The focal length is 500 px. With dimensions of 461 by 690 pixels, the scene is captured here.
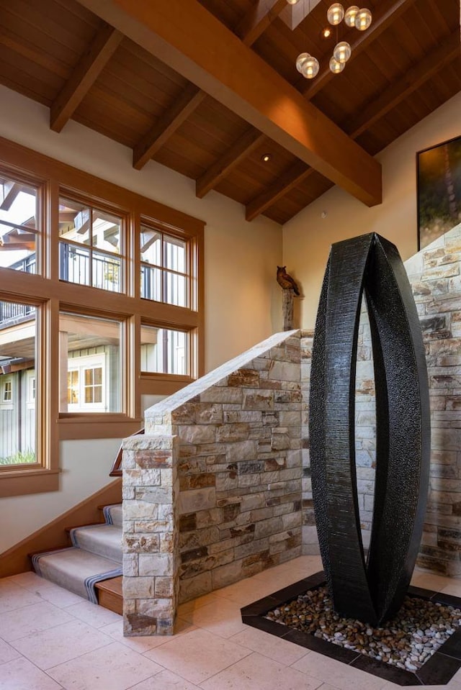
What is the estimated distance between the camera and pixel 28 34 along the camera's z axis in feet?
12.7

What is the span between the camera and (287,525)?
393 centimetres

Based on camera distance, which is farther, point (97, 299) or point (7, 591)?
point (97, 299)

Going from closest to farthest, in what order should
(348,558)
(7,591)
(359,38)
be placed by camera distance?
(348,558) < (7,591) < (359,38)

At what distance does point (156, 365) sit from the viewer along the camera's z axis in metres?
5.38

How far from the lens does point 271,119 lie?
458cm

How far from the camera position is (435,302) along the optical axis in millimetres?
3850

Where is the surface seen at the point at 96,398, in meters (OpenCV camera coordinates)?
(-1.27, 0.51, 4.71)

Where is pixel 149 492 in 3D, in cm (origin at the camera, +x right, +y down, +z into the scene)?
(-45, 82, 274)

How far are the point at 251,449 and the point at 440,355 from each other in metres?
1.61

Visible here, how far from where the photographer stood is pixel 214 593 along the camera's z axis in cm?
327

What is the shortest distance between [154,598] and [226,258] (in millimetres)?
4330

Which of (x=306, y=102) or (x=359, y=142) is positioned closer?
(x=306, y=102)

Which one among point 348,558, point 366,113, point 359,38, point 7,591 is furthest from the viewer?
point 366,113

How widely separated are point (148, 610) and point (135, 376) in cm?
261

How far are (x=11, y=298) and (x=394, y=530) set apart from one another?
336cm

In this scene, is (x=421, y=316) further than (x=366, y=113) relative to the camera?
No

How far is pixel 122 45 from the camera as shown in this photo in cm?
413

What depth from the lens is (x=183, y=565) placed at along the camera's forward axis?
3.13m

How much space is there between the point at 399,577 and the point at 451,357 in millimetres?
1731

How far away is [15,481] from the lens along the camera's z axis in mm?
3906

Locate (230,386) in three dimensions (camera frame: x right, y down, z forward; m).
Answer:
(0.00, 0.29, 3.52)

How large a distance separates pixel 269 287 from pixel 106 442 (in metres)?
3.26
